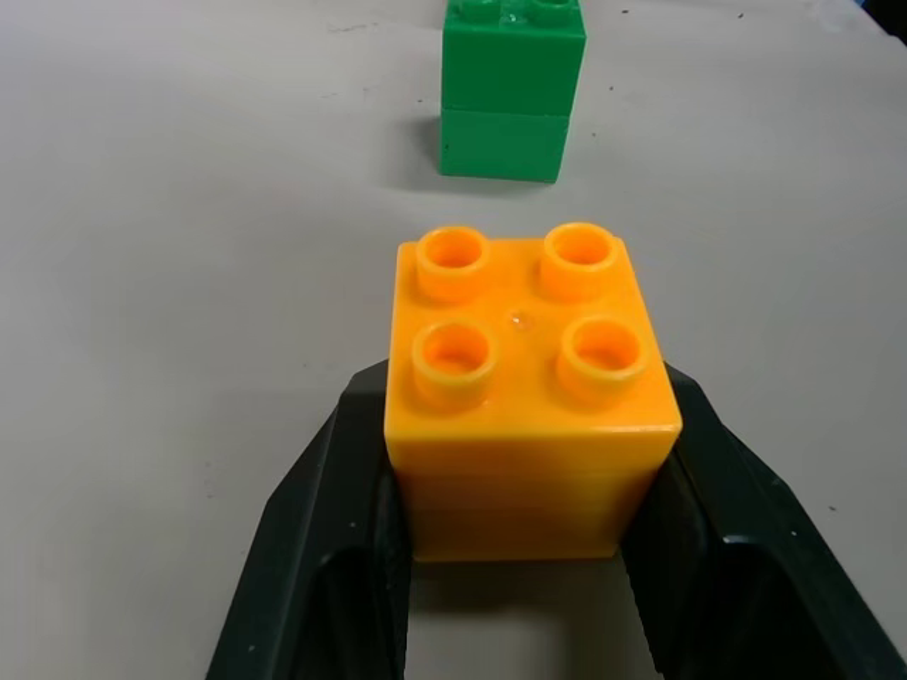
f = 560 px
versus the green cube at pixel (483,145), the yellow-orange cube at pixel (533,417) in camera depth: closer
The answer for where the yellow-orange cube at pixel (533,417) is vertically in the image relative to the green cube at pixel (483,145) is down.
